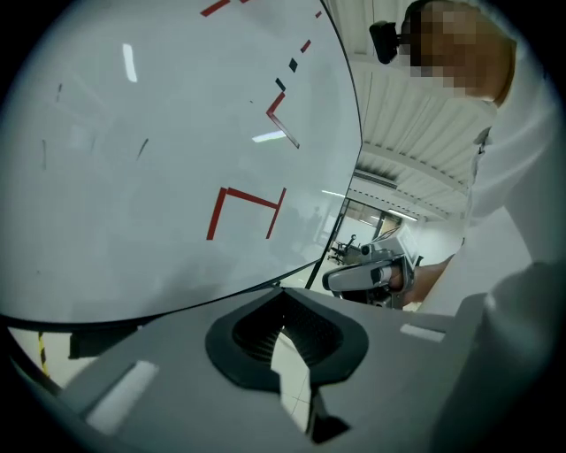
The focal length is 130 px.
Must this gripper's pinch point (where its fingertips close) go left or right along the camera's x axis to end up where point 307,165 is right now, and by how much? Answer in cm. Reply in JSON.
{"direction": "right", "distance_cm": 5.4}

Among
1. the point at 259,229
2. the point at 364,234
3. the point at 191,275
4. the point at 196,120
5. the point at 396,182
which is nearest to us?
the point at 196,120

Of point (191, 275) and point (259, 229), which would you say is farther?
point (259, 229)

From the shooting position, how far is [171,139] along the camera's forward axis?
10.2cm

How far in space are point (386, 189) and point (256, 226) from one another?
354.7cm

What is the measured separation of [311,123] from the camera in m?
0.28

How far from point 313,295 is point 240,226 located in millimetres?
176

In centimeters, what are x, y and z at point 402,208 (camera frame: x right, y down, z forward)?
(341.0, -47.6, 306.0)

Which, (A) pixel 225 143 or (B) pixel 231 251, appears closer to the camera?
(A) pixel 225 143

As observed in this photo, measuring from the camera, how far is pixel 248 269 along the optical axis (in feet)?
0.95

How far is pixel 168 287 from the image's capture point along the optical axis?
0.15 m

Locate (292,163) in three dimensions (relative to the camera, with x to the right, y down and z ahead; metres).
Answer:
(0.019, -0.136, 0.278)

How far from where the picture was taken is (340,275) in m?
0.17

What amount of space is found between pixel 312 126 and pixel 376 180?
3.06 metres

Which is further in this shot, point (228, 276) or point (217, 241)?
point (228, 276)

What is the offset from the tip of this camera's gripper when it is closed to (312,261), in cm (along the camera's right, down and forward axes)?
(15.2, 14.8, 60.1)

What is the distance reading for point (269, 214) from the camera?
0.919ft

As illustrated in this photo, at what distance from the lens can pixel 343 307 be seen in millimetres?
65

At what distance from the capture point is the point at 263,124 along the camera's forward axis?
0.18 meters

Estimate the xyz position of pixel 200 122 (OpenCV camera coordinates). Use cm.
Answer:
(-9.6, -11.9, 11.7)

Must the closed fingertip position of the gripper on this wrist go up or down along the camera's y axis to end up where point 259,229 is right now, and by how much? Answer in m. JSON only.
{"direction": "up", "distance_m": 0.044}

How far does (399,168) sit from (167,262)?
3.16m

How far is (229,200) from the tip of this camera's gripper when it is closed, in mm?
152

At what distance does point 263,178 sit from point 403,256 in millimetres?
265

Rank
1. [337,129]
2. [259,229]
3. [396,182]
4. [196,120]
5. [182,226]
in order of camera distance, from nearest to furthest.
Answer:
[196,120]
[182,226]
[259,229]
[337,129]
[396,182]

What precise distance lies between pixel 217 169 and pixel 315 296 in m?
0.18

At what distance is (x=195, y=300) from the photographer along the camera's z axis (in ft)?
0.64
